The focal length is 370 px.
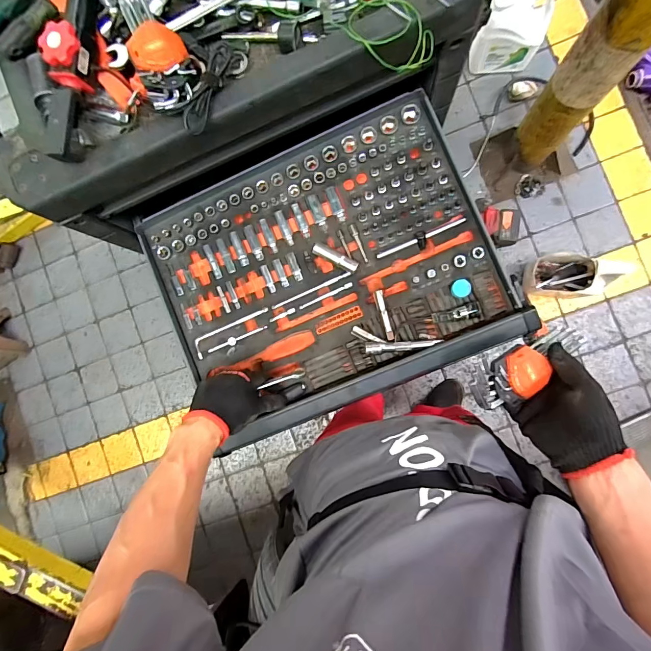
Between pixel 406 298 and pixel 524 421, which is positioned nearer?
pixel 524 421

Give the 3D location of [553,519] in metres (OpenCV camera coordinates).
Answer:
(0.214, 0.181, 0.351)

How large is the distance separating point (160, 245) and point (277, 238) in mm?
211

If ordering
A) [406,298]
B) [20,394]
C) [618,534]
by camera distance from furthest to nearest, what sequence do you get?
[20,394], [406,298], [618,534]

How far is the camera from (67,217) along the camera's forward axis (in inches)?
21.84

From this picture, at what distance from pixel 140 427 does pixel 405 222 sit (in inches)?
55.64

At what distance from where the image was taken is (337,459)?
19.12 inches

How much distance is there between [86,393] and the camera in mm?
1578

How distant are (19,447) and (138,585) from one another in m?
1.829

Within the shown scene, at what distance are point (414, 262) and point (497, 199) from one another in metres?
0.973

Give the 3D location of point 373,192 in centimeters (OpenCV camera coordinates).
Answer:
(8.1, -22.3, 62.9)

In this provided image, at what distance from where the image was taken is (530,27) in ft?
4.049

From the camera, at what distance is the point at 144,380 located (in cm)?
153.9

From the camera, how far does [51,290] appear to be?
1605mm

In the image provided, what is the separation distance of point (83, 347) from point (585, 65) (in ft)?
6.234

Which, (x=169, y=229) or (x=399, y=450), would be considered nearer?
(x=399, y=450)

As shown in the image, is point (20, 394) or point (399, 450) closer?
point (399, 450)

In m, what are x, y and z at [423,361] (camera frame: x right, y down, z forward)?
(0.153, 0.056, 0.583)

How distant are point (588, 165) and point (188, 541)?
1674 mm

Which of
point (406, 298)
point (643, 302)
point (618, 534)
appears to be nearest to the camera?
point (618, 534)

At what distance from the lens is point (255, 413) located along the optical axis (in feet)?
1.832

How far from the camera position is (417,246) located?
614 millimetres

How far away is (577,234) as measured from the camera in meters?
1.340
